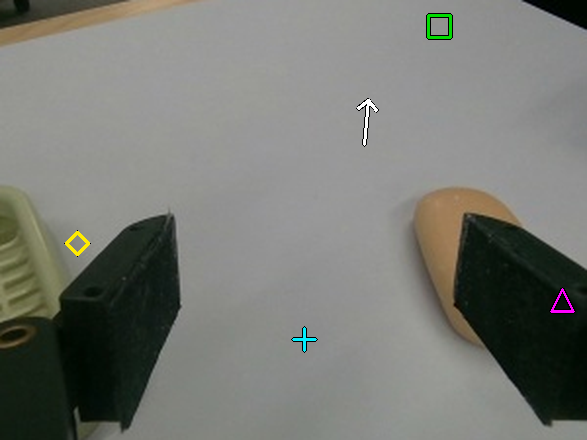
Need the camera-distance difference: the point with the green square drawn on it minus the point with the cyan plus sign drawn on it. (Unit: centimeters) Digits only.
21.0
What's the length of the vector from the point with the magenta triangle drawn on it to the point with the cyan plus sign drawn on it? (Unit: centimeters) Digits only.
14.0
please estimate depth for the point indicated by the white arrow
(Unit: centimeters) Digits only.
32.1
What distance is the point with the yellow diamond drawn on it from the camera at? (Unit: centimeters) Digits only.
21.9
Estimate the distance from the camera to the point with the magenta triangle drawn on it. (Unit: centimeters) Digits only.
7.0
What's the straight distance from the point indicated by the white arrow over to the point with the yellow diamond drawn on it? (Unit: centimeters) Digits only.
22.3
